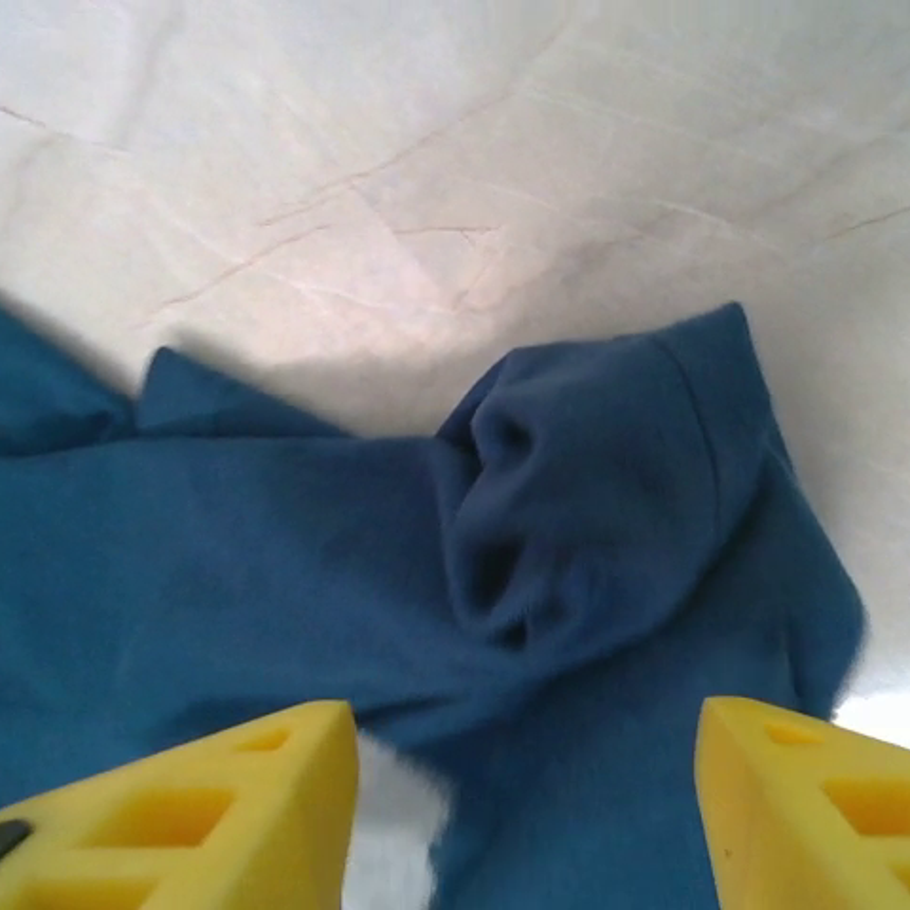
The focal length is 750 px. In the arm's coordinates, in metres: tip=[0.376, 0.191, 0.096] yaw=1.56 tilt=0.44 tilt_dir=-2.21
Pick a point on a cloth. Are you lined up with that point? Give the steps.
Cloth: pixel (527, 586)
Going straight down, the gripper lands at: (604, 614)
Error right in the image ~ -0.013 m
Error up in the image ~ 0.004 m
Image right, in the arm's axes = (cos(yaw), sin(yaw)) = (cos(1.56), sin(1.56)) = (0.011, 1.000)
Image up, in the arm's axes = (-sin(yaw), cos(yaw)) = (-1.000, 0.011)
Move = error right * image right + error up * image up = -0.013 * (0.011, 1.000) + 0.004 * (-1.000, 0.011) = (-0.004, -0.013) m
Goal = tip + move = (0.376, 0.191) + (-0.004, -0.013) = (0.372, 0.178) m
Length of the move = sqrt((-0.004)**2 + (-0.013)**2) = 0.014 m
Lined up (within 0.02 m)? 0.014 < 0.02, so yes
